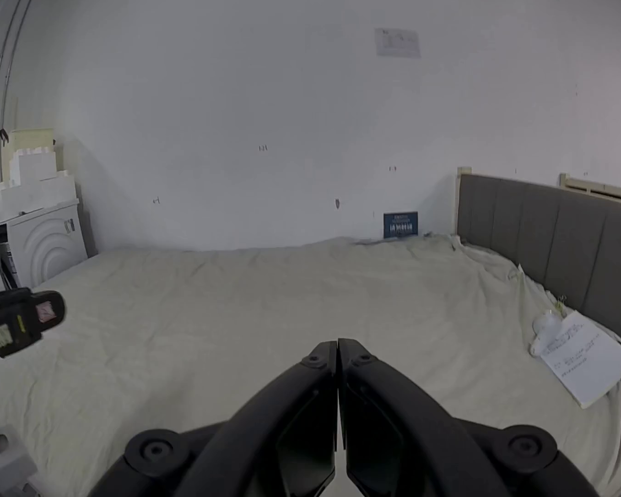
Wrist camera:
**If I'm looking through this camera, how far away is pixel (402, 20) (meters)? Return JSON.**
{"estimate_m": 0.899}

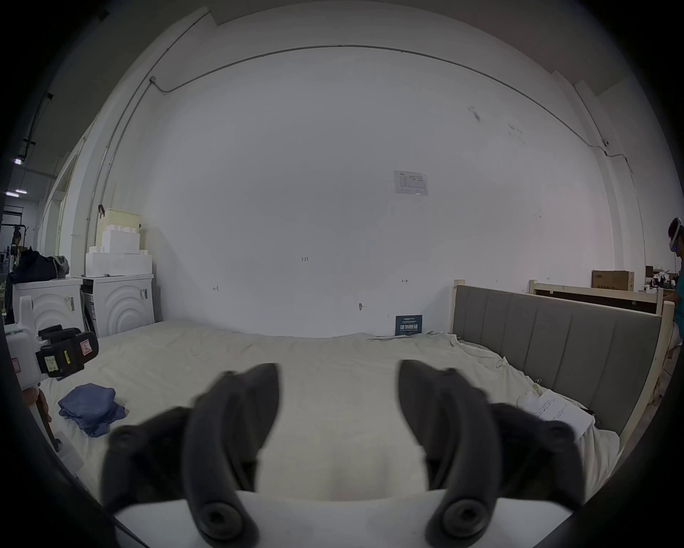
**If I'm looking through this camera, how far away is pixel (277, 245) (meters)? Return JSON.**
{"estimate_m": 1.217}

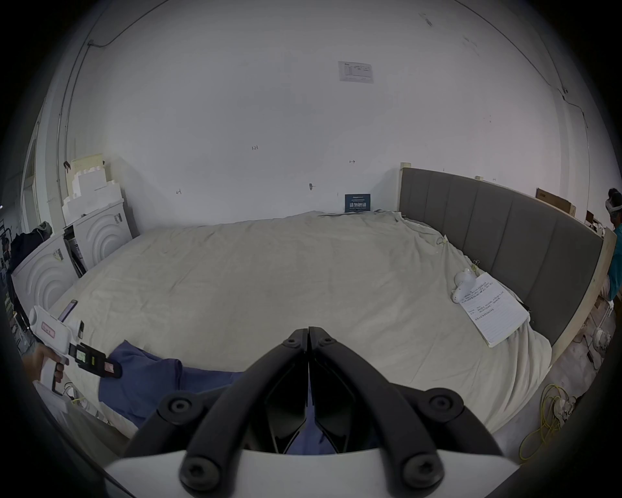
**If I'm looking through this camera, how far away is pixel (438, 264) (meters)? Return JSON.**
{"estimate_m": 0.526}

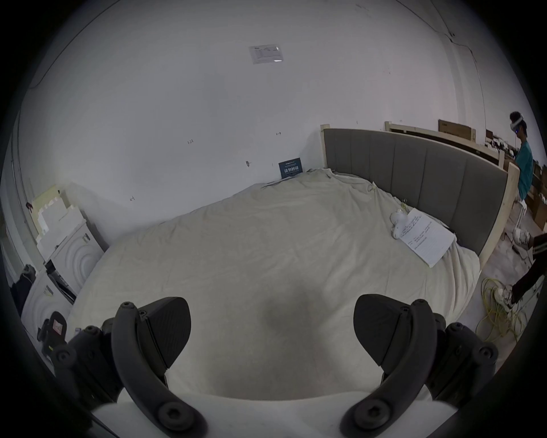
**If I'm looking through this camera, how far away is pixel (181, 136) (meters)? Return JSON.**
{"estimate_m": 0.900}

